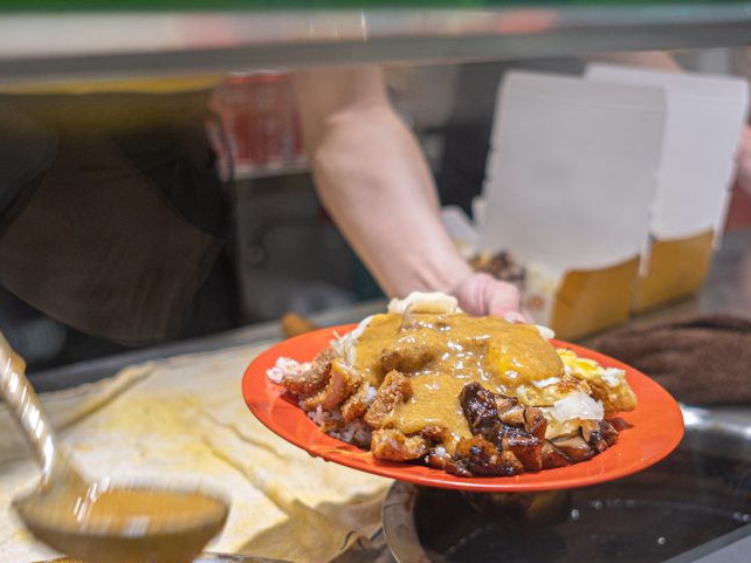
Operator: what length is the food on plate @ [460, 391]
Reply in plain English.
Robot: close to 19.6 centimetres
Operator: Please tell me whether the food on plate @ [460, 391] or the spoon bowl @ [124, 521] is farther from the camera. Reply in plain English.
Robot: The food on plate is more distant.
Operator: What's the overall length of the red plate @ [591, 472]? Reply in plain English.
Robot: Roughly 22.9 centimetres at its longest.
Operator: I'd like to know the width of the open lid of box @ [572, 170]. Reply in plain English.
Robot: About 14.3 centimetres across.
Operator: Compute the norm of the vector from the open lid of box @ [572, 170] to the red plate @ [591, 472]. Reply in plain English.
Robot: Estimated: 56.1 centimetres.
